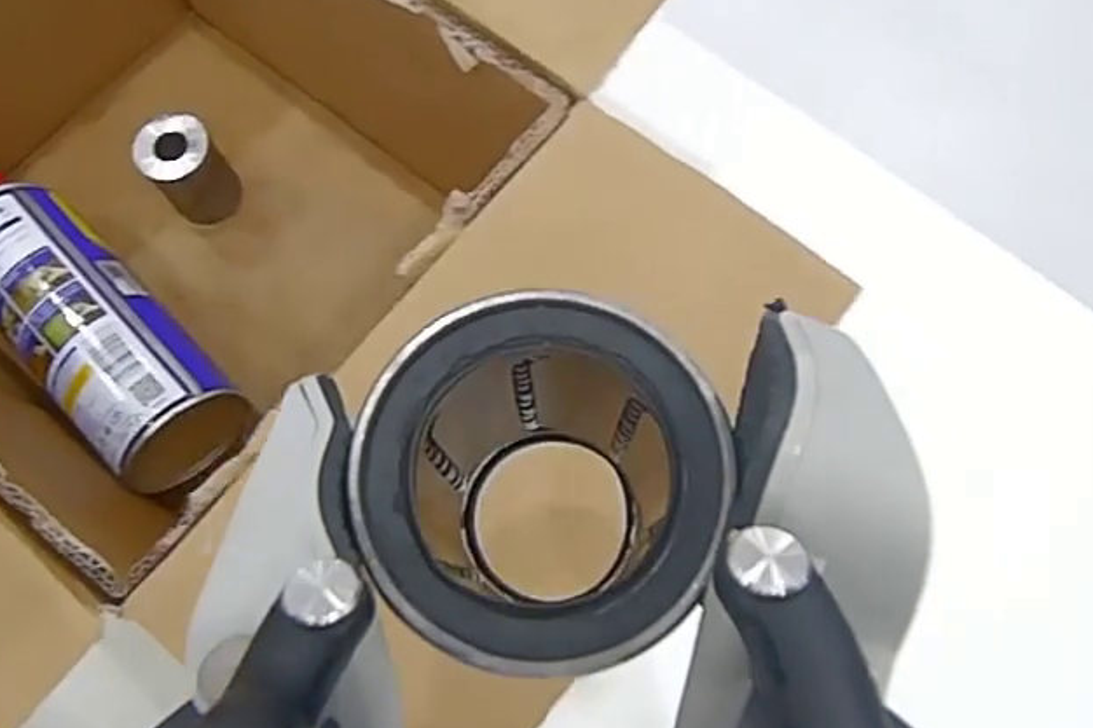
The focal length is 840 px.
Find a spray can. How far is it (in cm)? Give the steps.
Position in the image: (79, 332)
Edge pixels: (28, 371), (133, 277)
Apparent size = √((133 − 28)² + (371 − 277)²) = 141 px
Actual size ≈ 6.2 cm
Distance = focal length × actual size / apparent size = 840 × 6.2 / 141 = 36.9 cm
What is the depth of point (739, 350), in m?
0.27
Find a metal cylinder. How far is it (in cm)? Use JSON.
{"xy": [184, 171], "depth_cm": 41.4}
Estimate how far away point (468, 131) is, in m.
0.38
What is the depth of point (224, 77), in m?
0.49
